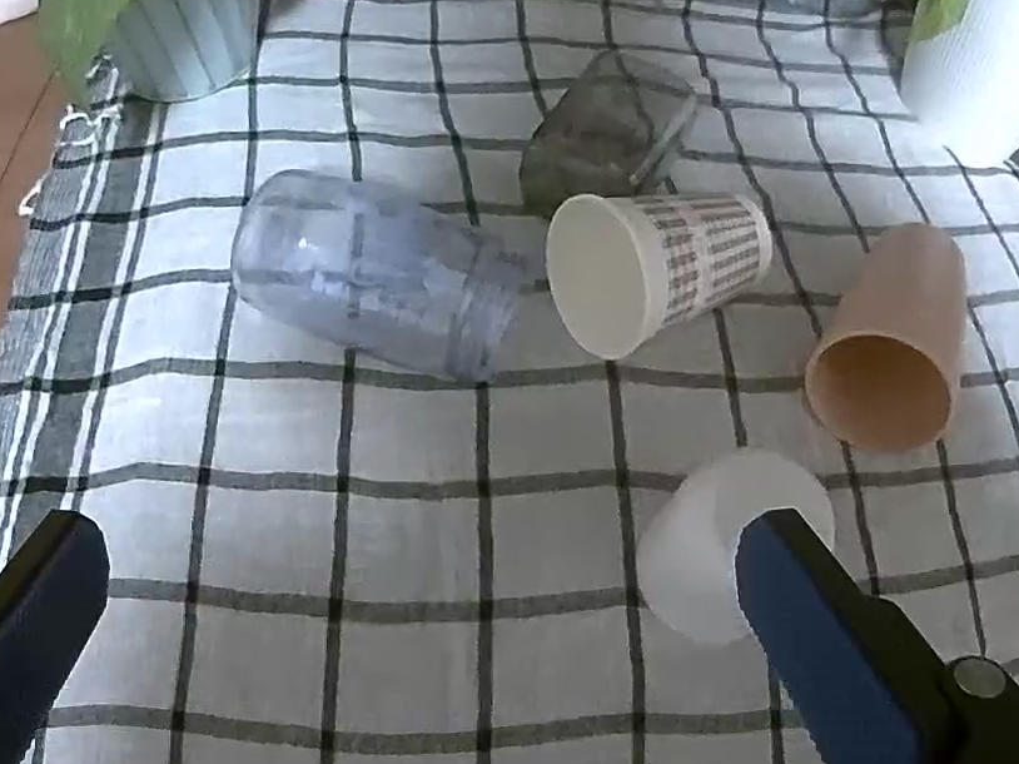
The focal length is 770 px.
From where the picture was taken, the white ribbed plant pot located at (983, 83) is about four hundred four millimetres away.
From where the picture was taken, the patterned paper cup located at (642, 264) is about three hundred five millimetres away.
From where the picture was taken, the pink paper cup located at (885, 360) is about three hundred forty-two millimetres away.
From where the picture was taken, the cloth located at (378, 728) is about two hundred sixty-two millimetres away.
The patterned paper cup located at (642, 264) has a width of sixty millimetres.
